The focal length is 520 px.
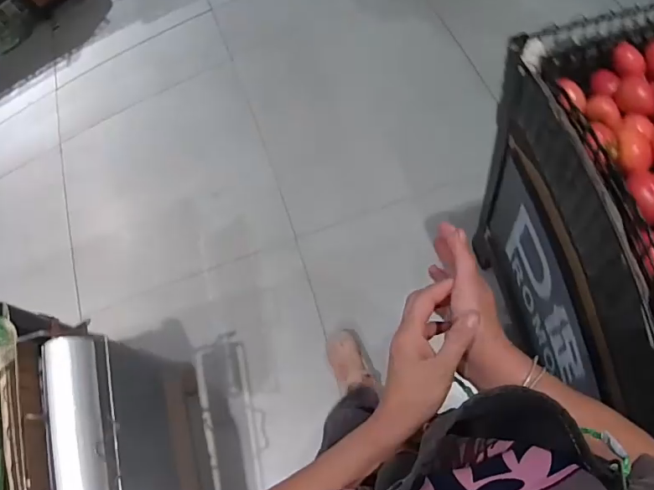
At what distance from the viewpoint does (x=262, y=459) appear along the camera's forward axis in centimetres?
141.0

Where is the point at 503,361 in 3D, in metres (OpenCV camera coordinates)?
(0.155, 0.092, 0.415)

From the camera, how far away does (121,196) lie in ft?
6.045

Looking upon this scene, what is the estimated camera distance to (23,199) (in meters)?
1.950

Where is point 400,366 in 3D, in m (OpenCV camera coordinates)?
(0.062, 0.096, 0.412)

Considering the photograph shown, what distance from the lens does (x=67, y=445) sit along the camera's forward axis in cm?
70.2

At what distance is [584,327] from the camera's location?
781 millimetres

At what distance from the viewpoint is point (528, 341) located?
1202 millimetres

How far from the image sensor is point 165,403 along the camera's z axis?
1259 millimetres

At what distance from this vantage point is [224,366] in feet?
5.088

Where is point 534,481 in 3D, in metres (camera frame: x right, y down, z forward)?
(0.138, 0.137, 0.281)

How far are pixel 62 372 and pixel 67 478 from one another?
18.2 centimetres

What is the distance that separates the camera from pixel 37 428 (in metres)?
0.718
